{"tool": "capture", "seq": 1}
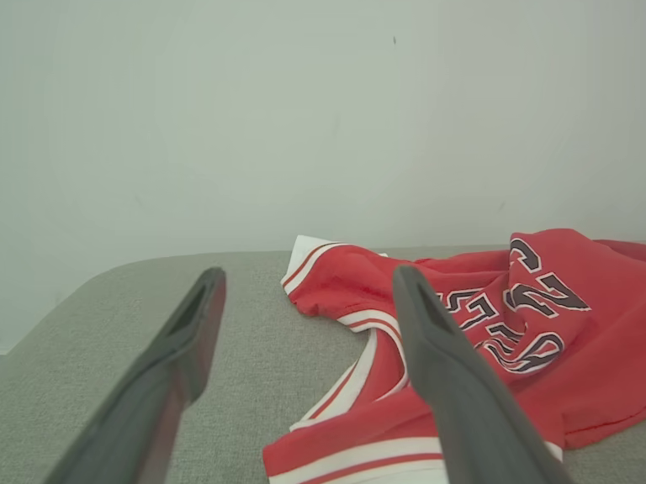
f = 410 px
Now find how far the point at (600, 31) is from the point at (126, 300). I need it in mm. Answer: 736
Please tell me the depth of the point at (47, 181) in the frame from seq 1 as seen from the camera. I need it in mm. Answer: 686
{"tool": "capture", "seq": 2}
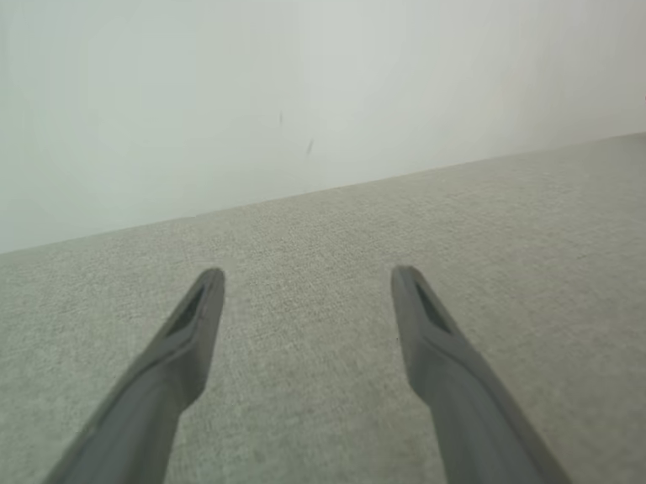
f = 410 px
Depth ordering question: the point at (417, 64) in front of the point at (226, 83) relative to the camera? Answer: No.
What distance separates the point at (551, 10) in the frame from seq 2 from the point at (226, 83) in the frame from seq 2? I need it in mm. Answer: 455
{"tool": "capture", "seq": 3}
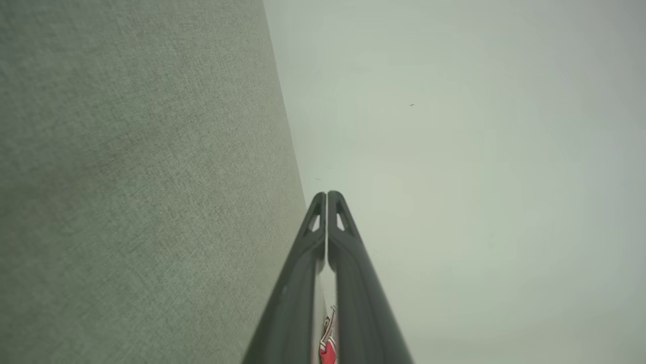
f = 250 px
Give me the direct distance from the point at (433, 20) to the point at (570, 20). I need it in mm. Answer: 227
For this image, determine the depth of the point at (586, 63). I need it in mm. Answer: 401
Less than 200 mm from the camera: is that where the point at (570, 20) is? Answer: No.
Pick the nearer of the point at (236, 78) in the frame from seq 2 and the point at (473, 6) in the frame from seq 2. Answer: point at (236, 78) in the frame from seq 2
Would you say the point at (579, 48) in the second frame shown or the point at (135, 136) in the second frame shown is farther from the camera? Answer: point at (579, 48) in the second frame shown
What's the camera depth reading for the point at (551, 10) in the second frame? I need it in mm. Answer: 577
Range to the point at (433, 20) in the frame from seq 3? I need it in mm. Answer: 418
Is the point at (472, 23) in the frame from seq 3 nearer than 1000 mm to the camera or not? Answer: Yes.
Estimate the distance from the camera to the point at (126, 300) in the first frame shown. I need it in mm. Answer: 438
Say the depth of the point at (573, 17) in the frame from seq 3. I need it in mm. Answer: 383
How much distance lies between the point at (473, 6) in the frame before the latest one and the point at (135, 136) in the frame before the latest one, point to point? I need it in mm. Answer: 438
